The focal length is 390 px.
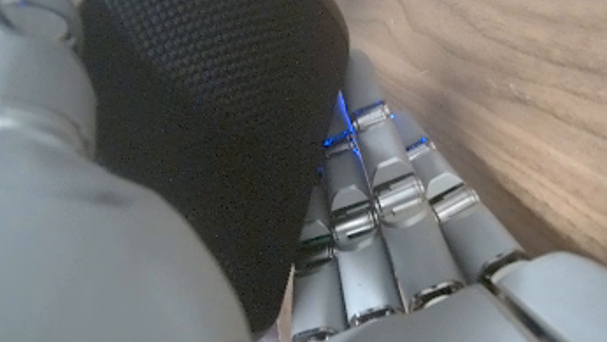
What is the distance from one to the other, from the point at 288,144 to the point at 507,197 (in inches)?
4.03

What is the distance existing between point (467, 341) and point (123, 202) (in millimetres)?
57

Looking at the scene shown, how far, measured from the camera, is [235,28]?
3.75 inches

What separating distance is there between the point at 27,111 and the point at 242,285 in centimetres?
5.9

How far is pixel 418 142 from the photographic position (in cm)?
12.8

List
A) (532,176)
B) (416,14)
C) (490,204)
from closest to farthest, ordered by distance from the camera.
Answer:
(532,176), (490,204), (416,14)

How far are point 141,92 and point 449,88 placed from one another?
160mm

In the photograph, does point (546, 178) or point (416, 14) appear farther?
point (416, 14)

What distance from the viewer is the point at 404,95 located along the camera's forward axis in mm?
262

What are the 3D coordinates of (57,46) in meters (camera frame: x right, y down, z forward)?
(-0.047, -0.021, 0.088)

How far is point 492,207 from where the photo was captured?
16.3cm

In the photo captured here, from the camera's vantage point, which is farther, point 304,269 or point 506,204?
point 506,204

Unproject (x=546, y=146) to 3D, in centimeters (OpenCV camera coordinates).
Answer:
(9.0, -0.9, 13.6)

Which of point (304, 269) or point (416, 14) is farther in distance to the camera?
point (416, 14)

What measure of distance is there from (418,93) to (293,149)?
0.525ft

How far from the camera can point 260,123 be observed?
3.97 inches

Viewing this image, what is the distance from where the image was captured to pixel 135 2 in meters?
0.10

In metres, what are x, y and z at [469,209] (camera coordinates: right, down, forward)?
(0.043, 0.009, 0.097)

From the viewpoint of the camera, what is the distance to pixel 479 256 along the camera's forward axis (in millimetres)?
85

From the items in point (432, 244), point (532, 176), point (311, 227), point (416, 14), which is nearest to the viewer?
point (432, 244)

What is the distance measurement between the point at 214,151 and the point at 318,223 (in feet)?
0.11

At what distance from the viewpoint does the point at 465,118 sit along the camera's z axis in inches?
7.43

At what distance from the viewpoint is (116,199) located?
2.43 inches
